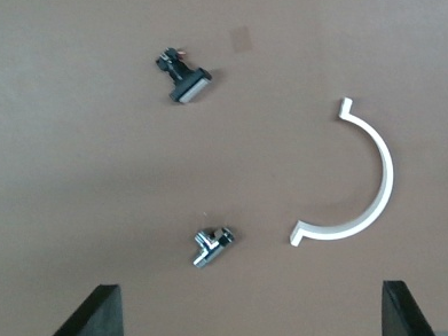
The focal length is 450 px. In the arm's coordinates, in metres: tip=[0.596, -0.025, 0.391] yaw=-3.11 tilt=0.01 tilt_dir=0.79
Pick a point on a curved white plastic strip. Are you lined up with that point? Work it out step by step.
Curved white plastic strip: pixel (305, 229)
Where the gripper would land: (276, 145)
Gap right in the picture ≈ 0.035 m
Gap up in the picture ≈ -0.104 m
Picture right, in the arm's axes = (cos(yaw), sin(yaw)) = (cos(-3.11), sin(-3.11)) = (-1.000, -0.032)
Picture up, in the arm's axes = (-sin(yaw), cos(yaw)) = (0.032, -1.000)
Move = gap right × picture right + gap up × picture up = 0.035 × (-1.000, -0.032) + (-0.104) × (0.032, -1.000) = (-0.038, 0.103) m
Goal = tip + move = (0.596, -0.025) + (-0.038, 0.103) = (0.558, 0.078) m
Distance to move = √((-0.038)² + 0.103²) = 0.110 m
Lined up (within 0.02 m)? 0.110 ≥ 0.02, so no
